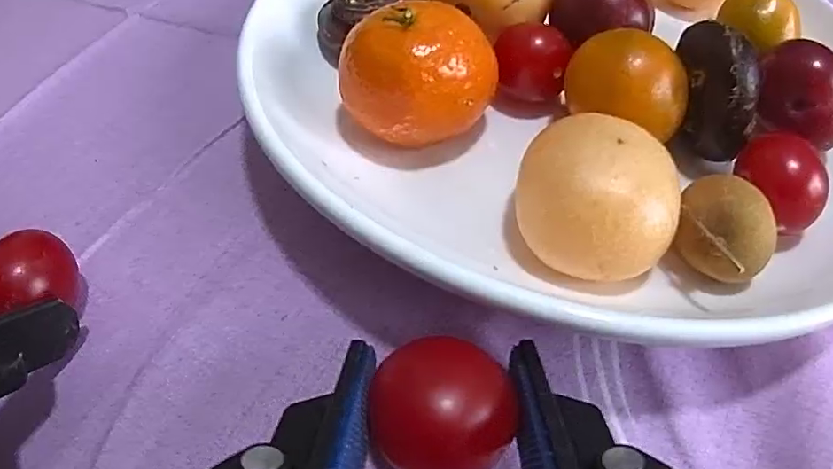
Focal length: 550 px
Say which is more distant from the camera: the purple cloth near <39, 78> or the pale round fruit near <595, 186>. The purple cloth.
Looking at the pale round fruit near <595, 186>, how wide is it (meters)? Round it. 0.04 meters.
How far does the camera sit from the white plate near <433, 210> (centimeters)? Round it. 15 centimeters.
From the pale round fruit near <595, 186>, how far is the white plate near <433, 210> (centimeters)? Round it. 5 centimeters.
